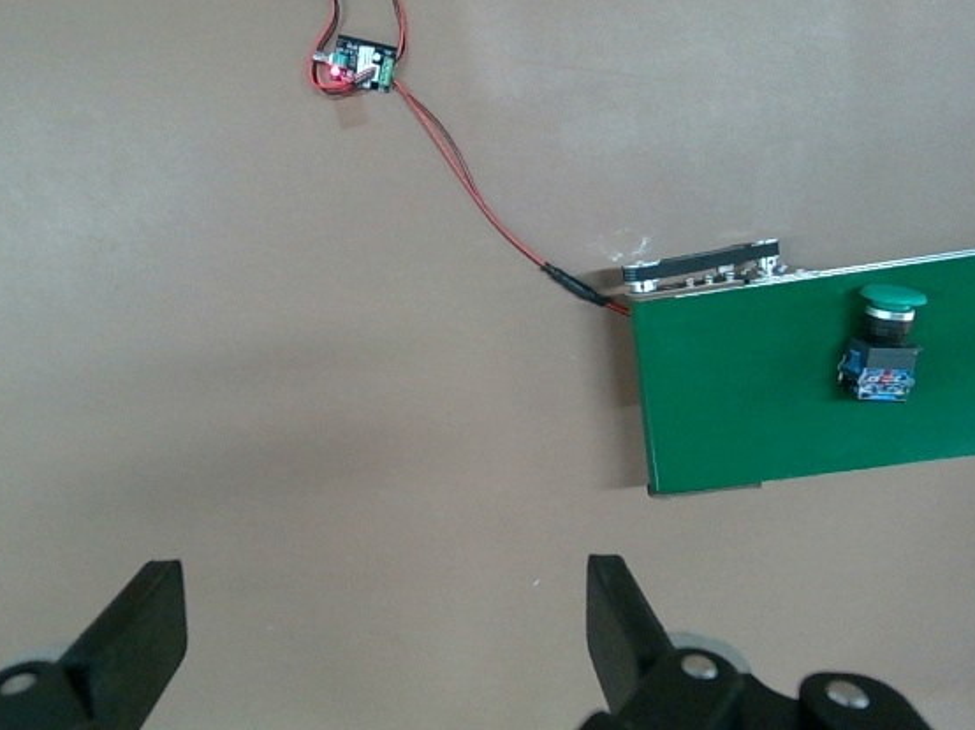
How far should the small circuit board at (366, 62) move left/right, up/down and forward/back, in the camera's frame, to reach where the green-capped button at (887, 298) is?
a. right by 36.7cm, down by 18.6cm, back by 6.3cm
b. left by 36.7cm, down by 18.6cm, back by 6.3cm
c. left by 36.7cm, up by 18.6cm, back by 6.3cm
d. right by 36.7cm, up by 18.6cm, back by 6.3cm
a
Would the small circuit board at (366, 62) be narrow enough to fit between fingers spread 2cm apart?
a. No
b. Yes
a
